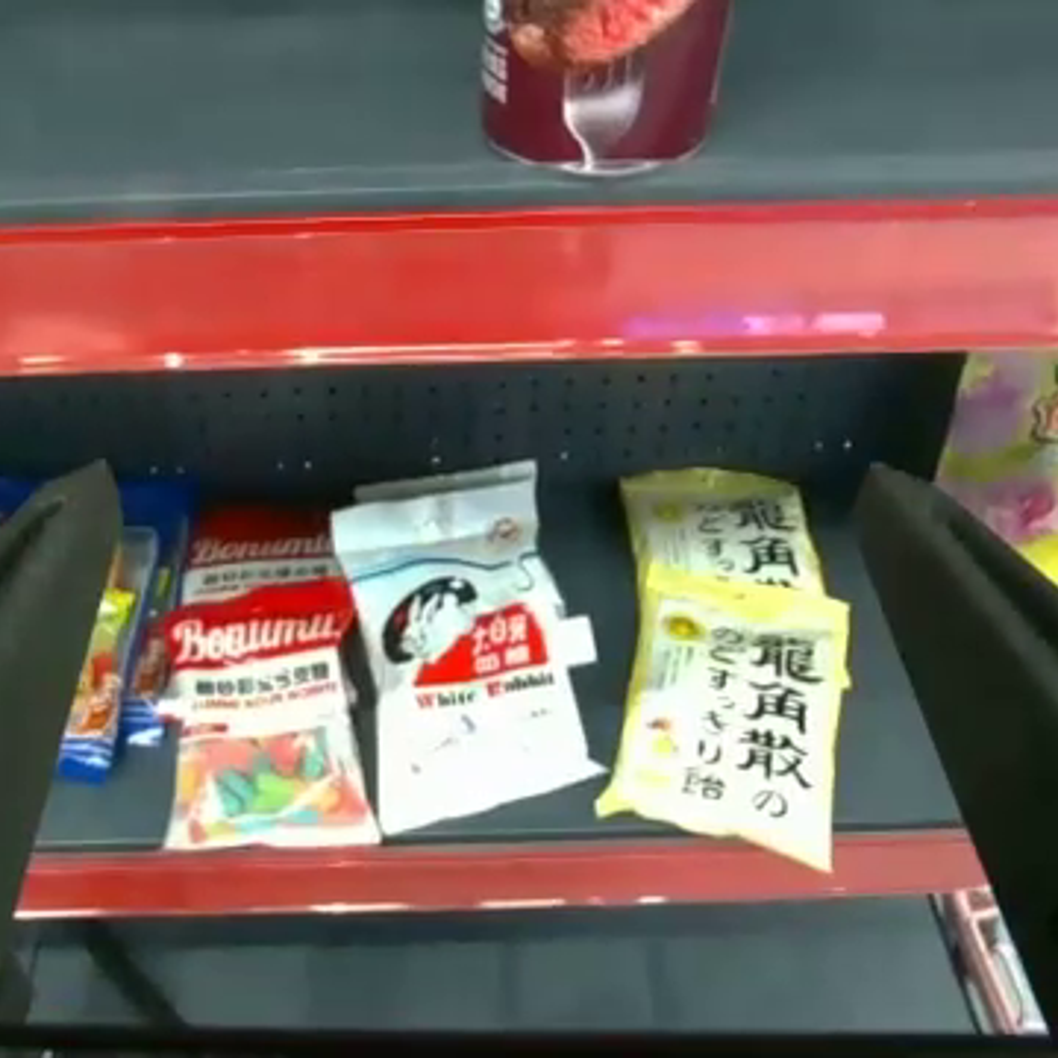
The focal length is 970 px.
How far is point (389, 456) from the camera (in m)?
0.74
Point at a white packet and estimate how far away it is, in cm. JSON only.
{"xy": [471, 650], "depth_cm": 61.3}
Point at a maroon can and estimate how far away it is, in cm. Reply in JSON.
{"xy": [606, 74], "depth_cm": 24.8}
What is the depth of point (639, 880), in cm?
57.3
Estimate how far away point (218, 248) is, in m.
0.26
